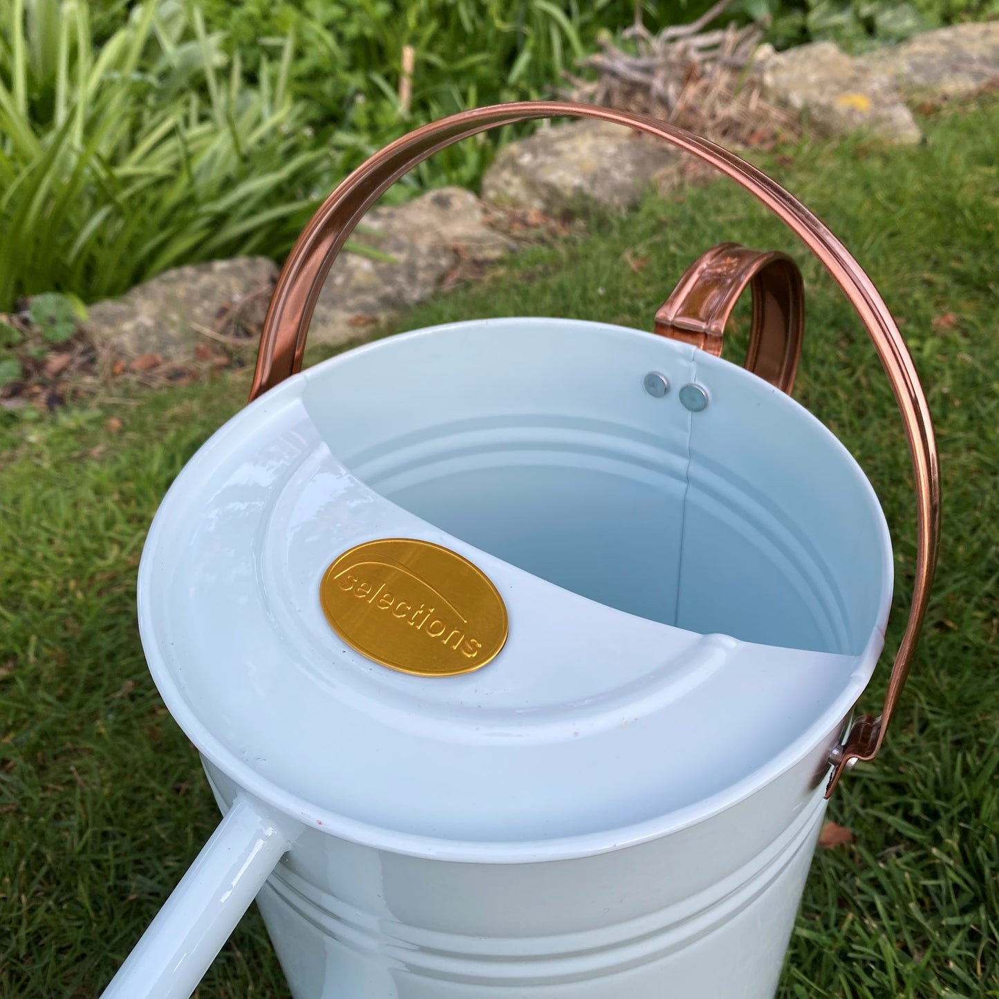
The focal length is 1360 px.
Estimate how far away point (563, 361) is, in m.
0.51
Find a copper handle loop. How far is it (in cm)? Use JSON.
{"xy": [740, 171], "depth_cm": 40.1}
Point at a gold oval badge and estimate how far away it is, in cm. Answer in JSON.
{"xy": [415, 608], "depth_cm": 41.6}
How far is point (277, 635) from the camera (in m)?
0.40
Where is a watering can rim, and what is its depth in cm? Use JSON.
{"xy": [455, 844], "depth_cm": 34.1}
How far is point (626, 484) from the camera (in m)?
0.54
